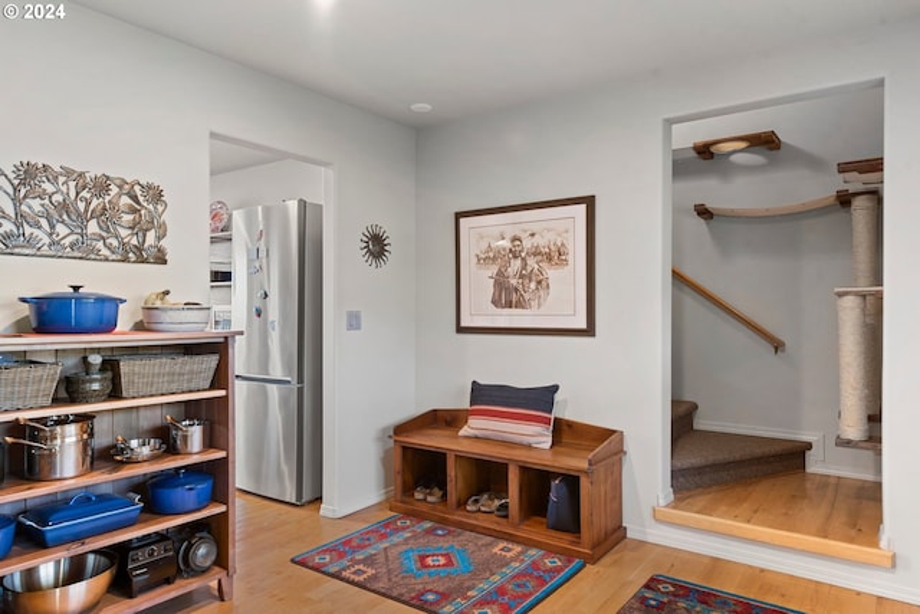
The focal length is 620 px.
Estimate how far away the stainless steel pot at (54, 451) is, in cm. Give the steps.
Edges: (3, 440), (94, 440)
Real size ≈ 33.0 cm
Size in the image = 94 - 3 = 91 px
Distance = focal length · real size / size in the image = 620 · 33.0 / 91 = 224.8 cm
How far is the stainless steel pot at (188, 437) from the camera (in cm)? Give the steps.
Edges: (168, 434), (206, 434)
Real size ≈ 16.3 cm
Size in the image = 206 - 168 = 38 px
Distance = focal length · real size / size in the image = 620 · 16.3 / 38 = 265.9 cm
